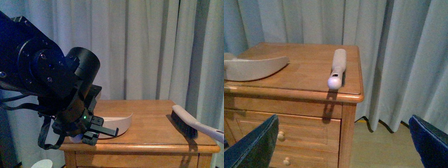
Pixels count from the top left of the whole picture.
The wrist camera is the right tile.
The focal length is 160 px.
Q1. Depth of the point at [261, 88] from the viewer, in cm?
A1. Estimated at 40.9cm.

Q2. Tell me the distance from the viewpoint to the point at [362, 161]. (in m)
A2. Somewhere near 0.786m.

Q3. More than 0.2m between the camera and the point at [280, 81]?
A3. Yep.

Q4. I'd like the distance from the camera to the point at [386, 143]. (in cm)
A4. The depth is 88.9cm.

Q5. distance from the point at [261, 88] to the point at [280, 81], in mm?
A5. Looks like 53mm.

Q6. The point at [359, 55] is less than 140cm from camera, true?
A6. Yep.

